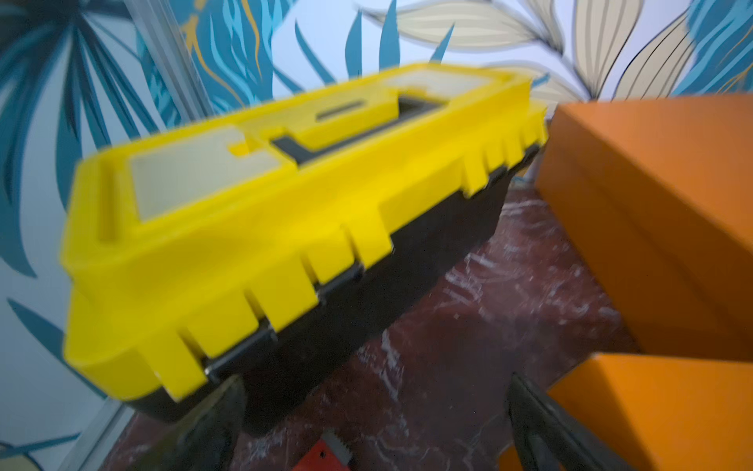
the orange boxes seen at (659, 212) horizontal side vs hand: right
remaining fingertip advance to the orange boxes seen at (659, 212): 13.7 centimeters
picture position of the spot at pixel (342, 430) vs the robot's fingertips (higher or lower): lower
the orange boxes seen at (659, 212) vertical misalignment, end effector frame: 0.7 centimeters up
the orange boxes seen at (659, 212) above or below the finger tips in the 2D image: above
